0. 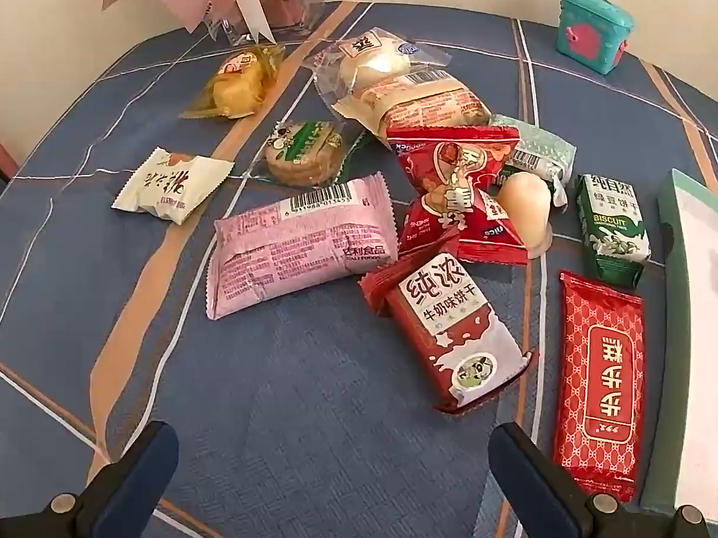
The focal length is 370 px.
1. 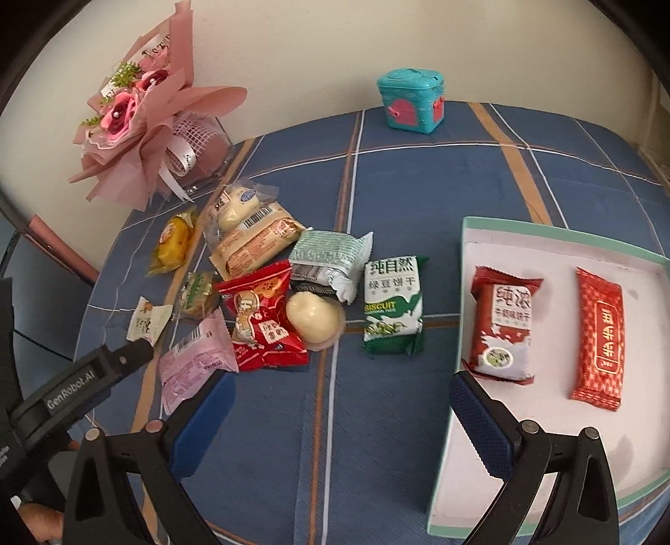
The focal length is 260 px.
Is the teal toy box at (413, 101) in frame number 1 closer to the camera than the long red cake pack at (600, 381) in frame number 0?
no
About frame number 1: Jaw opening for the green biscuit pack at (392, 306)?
approx. 1.7 inches
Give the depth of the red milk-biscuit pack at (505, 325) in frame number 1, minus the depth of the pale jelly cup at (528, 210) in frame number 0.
-1.0 inches
